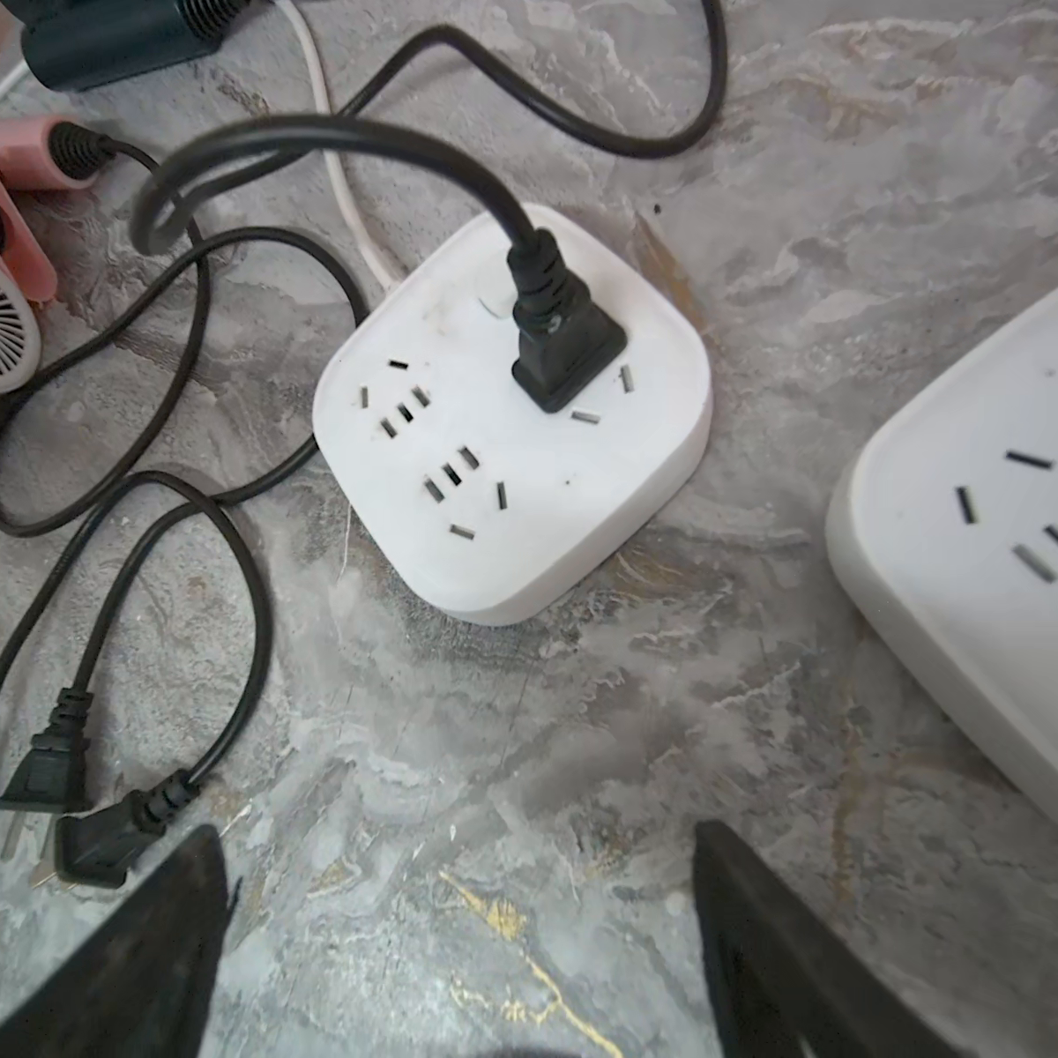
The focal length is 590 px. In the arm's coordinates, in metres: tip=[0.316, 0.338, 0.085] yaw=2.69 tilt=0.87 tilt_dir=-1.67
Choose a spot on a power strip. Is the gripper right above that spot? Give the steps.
Power strip: at (495, 494)
Where the gripper would land: (568, 812)
Gap right in the image: about -0.007 m
Gap up in the image: about 0.074 m
Image right, in the arm's axes = (cos(yaw), sin(yaw)) = (cos(2.69), sin(2.69)) = (-0.900, 0.436)
Image up, in the arm's axes = (-sin(yaw), cos(yaw)) = (-0.436, -0.900)
Move = gap right * image right + gap up * image up = -0.007 * (-0.900, 0.436) + 0.074 * (-0.436, -0.900) = (-0.026, -0.070) m
Target = tip + move = (0.316, 0.338) + (-0.026, -0.070) = (0.290, 0.268) m
Distance to move = sqrt((-0.026)^2 + (-0.070)^2) = 0.075 m
Lined up (within 0.02 m)? 0.075 >= 0.02, so no
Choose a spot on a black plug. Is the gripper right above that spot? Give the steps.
Black plug: at (571, 336)
Where the gripper would land: (568, 812)
Gap right in the image: about 0.019 m
Gap up in the image: about 0.101 m
Image right, in the arm's axes = (cos(yaw), sin(yaw)) = (cos(2.69), sin(2.69)) = (-0.900, 0.436)
Image up, in the arm's axes = (-sin(yaw), cos(yaw)) = (-0.436, -0.900)
Move = gap right * image right + gap up * image up = 0.019 * (-0.900, 0.436) + 0.101 * (-0.436, -0.900) = (-0.061, -0.083) m
Target = tip + move = (0.316, 0.338) + (-0.061, -0.083) = (0.255, 0.255) m
Distance to move = sqrt((-0.061)^2 + (-0.083)^2) = 0.103 m
Lined up (within 0.02 m)? 0.103 >= 0.02, so no
